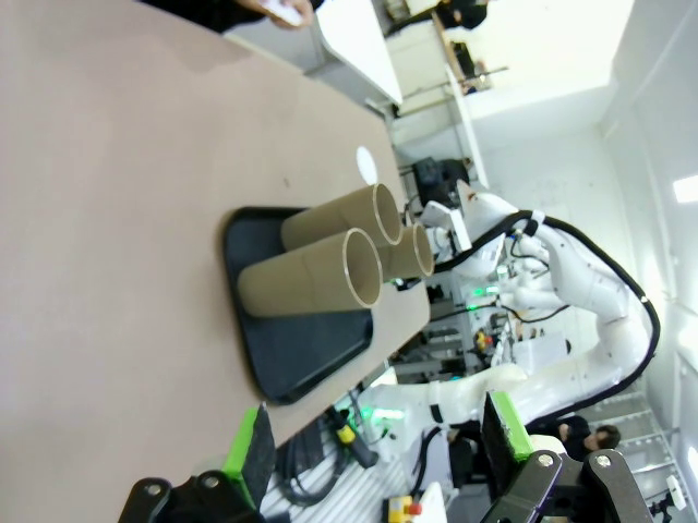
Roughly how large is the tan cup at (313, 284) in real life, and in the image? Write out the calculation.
Actual size ≈ 16.9 cm
Endpoints: (246, 309), (379, 261)
Size in pixels = √((379 - 246)² + (309 - 261)²) = 141 px
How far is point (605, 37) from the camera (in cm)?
334.1
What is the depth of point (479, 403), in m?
0.872
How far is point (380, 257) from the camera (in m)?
0.623
